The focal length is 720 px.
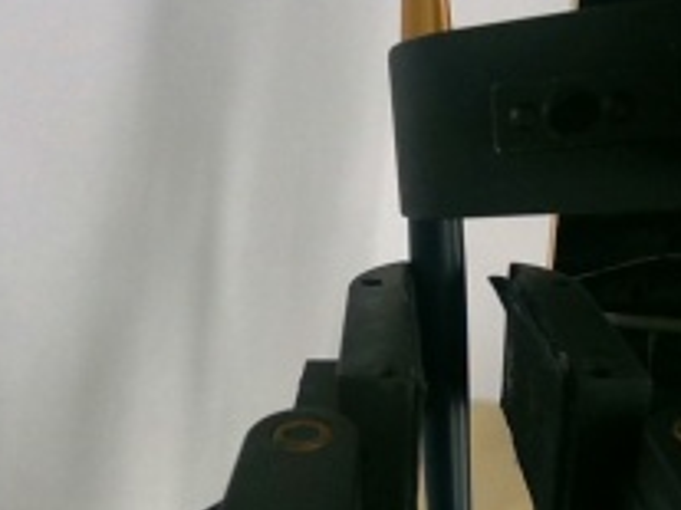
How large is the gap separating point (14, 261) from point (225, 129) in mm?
64

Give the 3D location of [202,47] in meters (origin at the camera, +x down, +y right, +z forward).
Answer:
(-0.048, -0.032, 0.170)

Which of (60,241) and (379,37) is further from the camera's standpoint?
(379,37)

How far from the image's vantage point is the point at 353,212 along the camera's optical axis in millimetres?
234

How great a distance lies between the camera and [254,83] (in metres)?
0.19

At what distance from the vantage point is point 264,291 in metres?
0.20

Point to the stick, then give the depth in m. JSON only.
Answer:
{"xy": [445, 429], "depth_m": 0.091}

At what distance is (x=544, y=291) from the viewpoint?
93 millimetres

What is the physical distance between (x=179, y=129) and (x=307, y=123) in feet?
0.17

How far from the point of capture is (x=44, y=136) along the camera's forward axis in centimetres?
13.6

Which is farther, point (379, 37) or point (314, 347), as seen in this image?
point (379, 37)

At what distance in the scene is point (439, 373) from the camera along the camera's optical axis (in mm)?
91

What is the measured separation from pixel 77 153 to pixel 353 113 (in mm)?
107

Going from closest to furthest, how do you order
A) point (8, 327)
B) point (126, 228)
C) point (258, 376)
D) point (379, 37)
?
1. point (8, 327)
2. point (126, 228)
3. point (258, 376)
4. point (379, 37)

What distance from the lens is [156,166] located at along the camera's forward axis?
0.523 ft

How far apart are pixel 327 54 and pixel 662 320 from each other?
166.9 cm

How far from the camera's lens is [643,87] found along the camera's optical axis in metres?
0.08

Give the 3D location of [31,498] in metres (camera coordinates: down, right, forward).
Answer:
(0.046, -0.058, 0.137)
